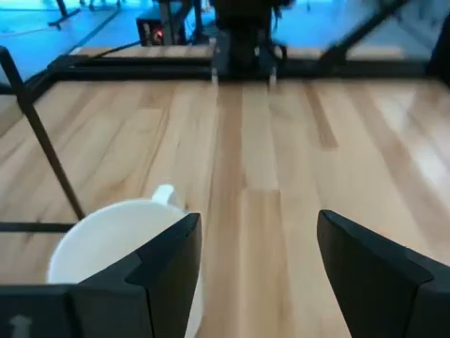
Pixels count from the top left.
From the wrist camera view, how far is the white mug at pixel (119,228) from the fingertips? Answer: That's about 14 centimeters.
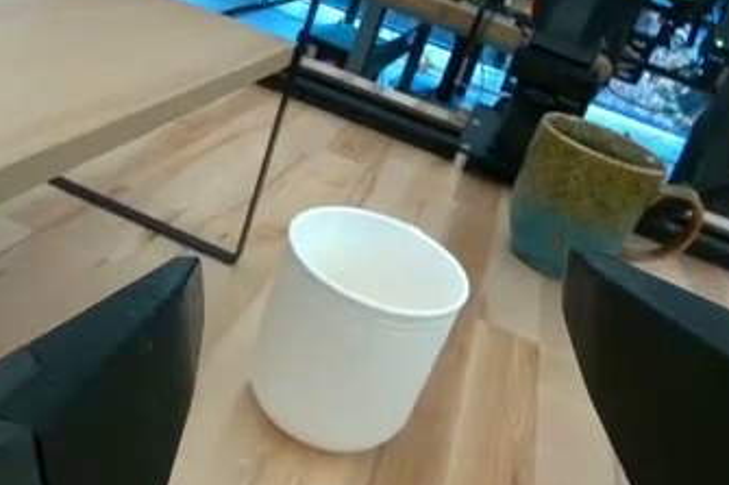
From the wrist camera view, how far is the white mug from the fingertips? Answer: That's about 20 centimeters.
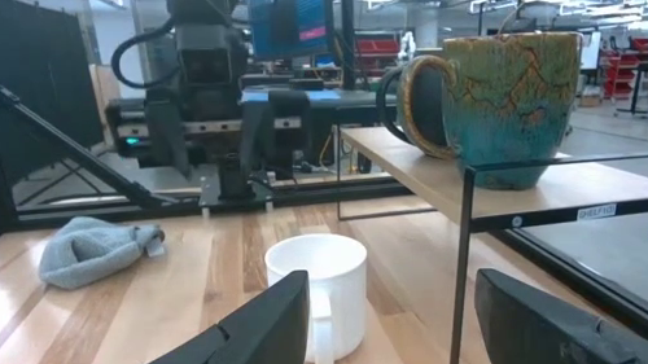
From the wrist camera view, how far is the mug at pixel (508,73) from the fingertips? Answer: That's about 23 centimeters.
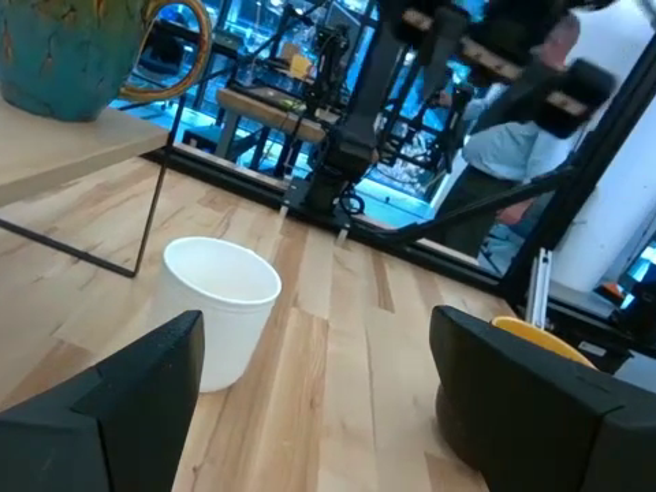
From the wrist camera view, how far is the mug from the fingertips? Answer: That's about 25 centimeters.
